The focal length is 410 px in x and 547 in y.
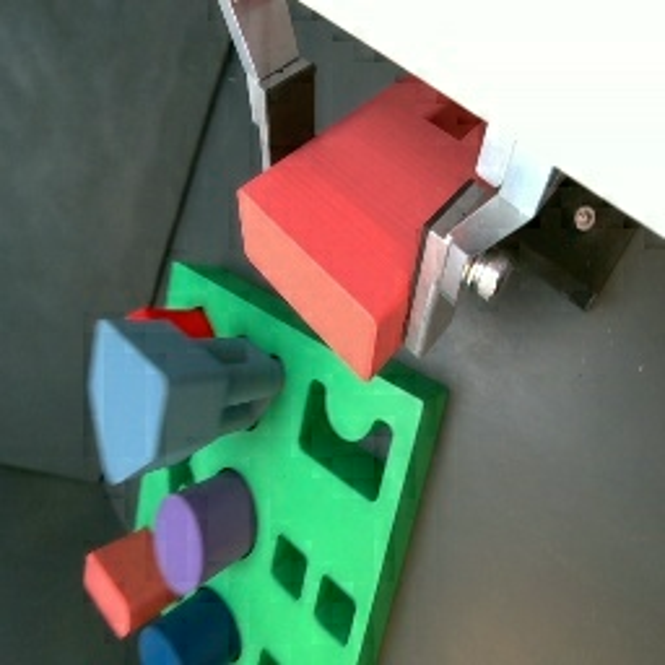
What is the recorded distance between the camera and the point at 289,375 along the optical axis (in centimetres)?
27.8

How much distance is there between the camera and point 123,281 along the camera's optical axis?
420 mm

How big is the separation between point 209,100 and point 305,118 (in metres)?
0.253

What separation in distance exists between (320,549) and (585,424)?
0.169 meters

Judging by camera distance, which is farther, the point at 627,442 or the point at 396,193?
the point at 627,442

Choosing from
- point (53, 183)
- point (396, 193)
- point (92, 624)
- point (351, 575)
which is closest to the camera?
point (396, 193)

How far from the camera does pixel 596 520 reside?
22.5 cm

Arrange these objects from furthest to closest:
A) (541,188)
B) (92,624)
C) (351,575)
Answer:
(92,624), (351,575), (541,188)

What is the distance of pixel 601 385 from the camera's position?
223 millimetres

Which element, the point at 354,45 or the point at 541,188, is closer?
the point at 541,188

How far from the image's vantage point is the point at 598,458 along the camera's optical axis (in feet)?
0.735

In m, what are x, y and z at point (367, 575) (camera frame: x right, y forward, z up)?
(0.026, 0.249, -0.111)

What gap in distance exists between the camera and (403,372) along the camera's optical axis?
0.269m

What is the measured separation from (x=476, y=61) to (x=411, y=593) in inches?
10.96

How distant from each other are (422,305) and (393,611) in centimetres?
23.4

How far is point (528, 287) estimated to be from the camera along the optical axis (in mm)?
242

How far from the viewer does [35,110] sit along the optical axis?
35.3cm

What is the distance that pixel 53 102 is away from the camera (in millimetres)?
353

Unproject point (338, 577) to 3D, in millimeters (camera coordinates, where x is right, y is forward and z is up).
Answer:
(9, 260, -117)

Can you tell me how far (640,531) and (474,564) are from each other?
0.092 metres

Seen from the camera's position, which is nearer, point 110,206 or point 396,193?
point 396,193

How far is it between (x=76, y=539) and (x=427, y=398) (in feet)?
1.392

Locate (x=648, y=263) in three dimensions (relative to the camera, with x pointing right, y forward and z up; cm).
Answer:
(17.0, 21.1, 2.8)
